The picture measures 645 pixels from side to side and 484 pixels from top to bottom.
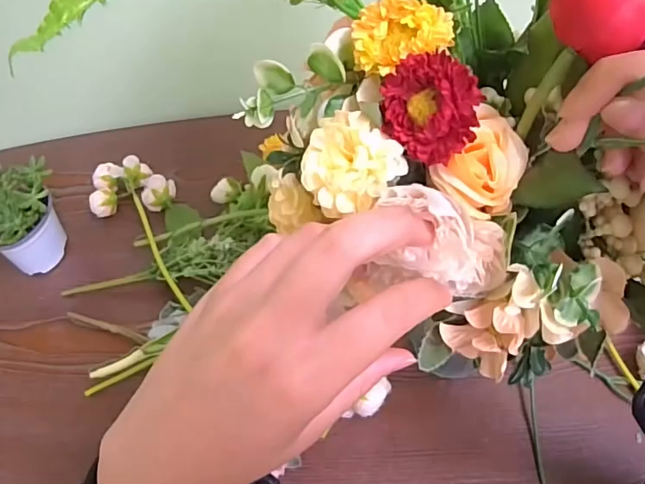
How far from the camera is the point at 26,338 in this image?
483 mm

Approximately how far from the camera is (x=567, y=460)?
0.37 m

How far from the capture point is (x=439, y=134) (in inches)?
7.51

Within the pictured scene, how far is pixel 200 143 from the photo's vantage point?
62.9 centimetres

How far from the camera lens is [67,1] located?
0.17 m

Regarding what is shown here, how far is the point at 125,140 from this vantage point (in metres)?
0.65

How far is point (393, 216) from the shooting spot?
0.18 metres

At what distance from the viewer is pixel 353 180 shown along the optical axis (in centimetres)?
20.0

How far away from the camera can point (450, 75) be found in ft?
0.61

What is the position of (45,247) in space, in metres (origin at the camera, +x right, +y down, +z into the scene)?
(-0.292, 0.002, 0.508)
